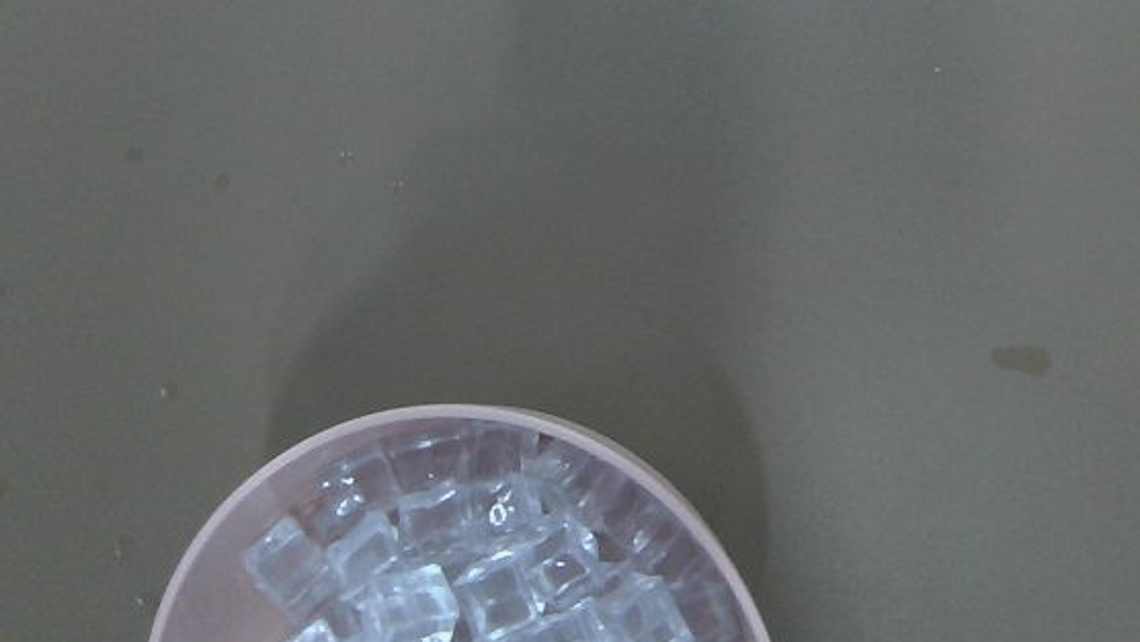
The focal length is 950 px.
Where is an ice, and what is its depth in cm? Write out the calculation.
Location: (290, 567)
Opposite edges: (262, 538), (321, 601)
Size in the image = √((321 − 262)² + (601 − 538)²) = 86 px
Physical size ≈ 2.9 cm
Distance = focal length × physical size / size in the image = 950 × 2.9 / 86 = 32.0 cm
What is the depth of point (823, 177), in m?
0.372
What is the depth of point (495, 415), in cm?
28.5
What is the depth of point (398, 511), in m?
0.326
